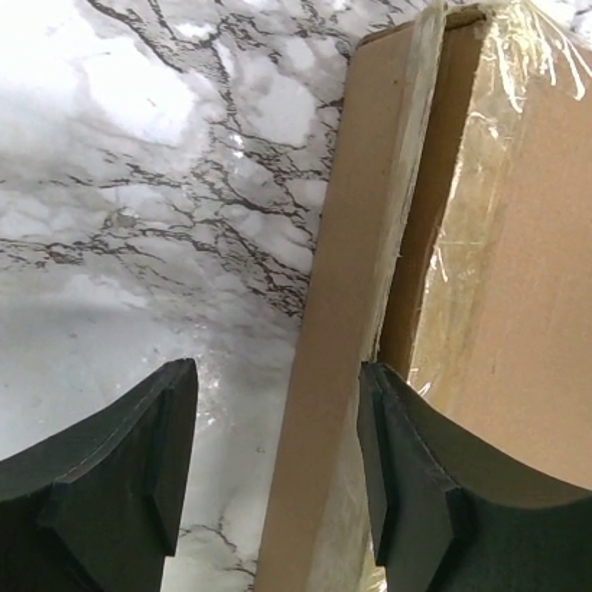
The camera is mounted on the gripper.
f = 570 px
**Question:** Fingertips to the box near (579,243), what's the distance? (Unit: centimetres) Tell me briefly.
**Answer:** Straight-line range from the fingertips to the box near (579,243): 10.2 centimetres.

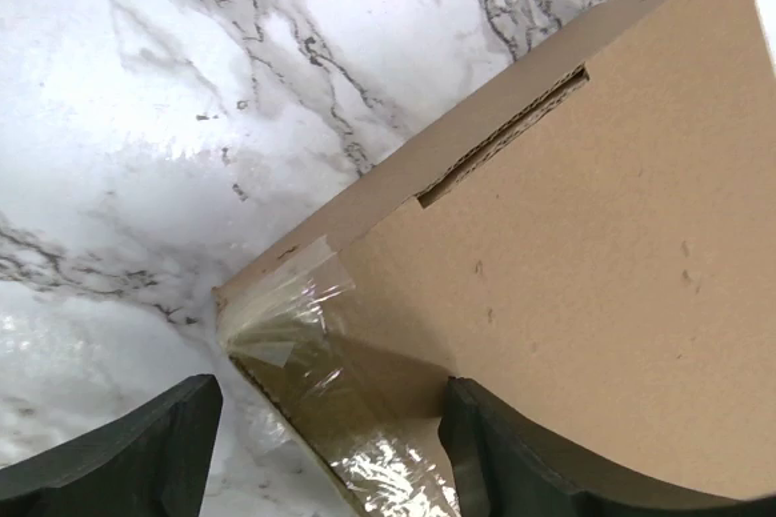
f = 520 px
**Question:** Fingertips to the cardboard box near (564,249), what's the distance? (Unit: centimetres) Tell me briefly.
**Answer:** Straight-line range from the fingertips to the cardboard box near (564,249): 7.9 centimetres.

